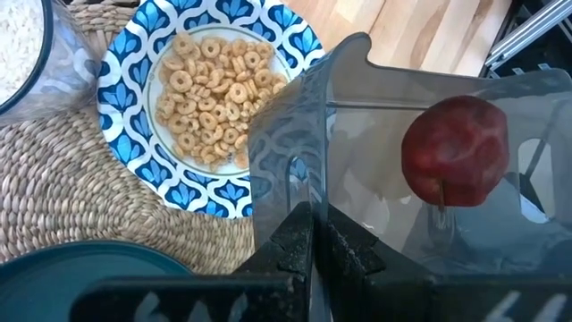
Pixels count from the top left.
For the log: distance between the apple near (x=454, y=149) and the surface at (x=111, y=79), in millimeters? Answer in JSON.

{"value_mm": 222}

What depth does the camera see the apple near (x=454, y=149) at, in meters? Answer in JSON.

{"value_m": 0.171}

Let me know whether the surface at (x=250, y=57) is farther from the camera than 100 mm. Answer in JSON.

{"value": true}

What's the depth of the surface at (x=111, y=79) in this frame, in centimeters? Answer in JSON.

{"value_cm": 19.0}

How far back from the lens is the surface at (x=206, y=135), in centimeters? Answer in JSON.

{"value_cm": 25.5}

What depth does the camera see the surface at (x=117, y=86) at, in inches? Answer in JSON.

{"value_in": 7.6}

